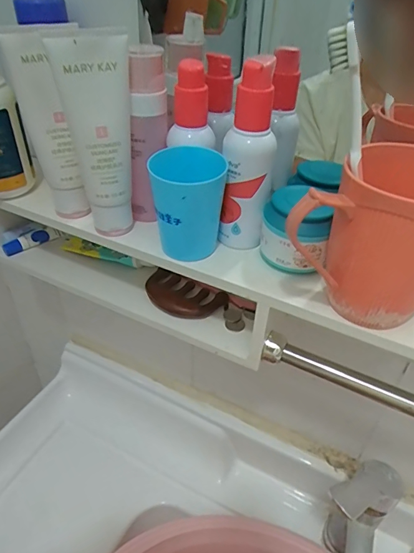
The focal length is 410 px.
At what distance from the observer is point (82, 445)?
636 mm

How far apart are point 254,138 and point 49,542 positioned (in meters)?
0.581

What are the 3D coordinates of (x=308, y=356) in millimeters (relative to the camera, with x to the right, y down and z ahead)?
(94, 73, 373)

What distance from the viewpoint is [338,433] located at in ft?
1.742

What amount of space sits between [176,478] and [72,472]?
159 mm

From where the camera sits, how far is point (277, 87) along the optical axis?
1.121 feet

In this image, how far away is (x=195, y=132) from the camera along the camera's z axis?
35.1 cm

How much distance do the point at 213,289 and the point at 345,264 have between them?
0.189 m

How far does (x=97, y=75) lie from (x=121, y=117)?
0.036 meters

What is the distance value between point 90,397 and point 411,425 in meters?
0.477

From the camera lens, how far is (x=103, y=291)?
0.466 meters

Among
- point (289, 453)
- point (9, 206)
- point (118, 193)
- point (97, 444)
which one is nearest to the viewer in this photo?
point (118, 193)

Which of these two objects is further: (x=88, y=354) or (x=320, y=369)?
(x=88, y=354)

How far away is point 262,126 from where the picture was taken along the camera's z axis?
1.043ft

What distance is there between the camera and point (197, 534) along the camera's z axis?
0.501 meters

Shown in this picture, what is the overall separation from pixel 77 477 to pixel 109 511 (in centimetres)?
7.2

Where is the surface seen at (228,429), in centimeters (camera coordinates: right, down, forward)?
(3.2, 22.5, 59.9)

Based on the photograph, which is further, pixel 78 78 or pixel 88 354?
pixel 88 354

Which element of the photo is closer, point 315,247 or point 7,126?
point 315,247

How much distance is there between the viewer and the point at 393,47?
661 mm

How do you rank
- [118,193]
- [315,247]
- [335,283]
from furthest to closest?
[118,193], [315,247], [335,283]

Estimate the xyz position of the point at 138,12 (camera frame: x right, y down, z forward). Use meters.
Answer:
(-0.061, -0.234, 0.359)

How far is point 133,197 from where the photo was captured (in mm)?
386
